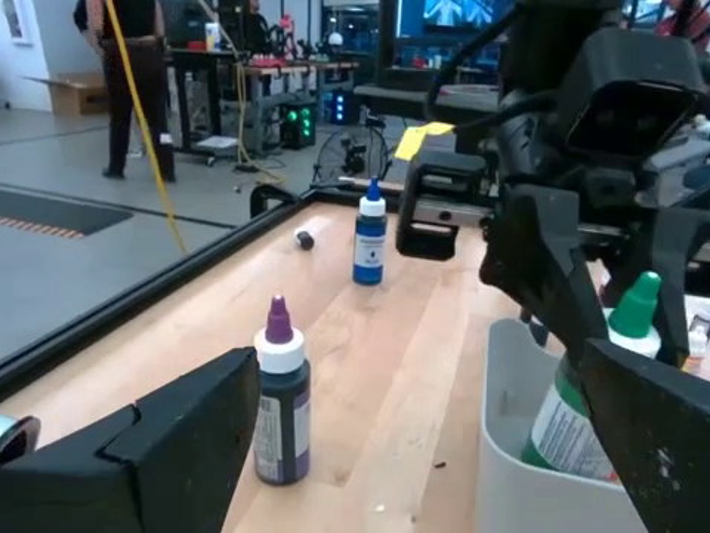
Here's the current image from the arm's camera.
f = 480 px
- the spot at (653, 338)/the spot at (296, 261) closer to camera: The spot at (653, 338)
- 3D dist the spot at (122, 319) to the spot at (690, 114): 17.1 inches
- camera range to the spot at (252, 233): 24.2 inches
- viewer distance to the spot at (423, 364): 15.4 inches
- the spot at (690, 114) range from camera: 7.9 inches
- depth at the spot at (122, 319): 16.9 inches
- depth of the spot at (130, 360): 14.9 inches
